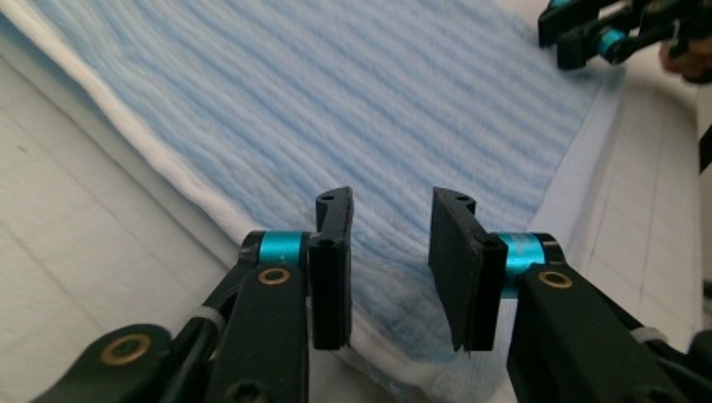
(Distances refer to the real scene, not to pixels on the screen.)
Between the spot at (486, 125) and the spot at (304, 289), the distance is 149mm.
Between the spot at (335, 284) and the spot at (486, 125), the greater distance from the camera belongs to the spot at (486, 125).
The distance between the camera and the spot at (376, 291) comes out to 97mm.
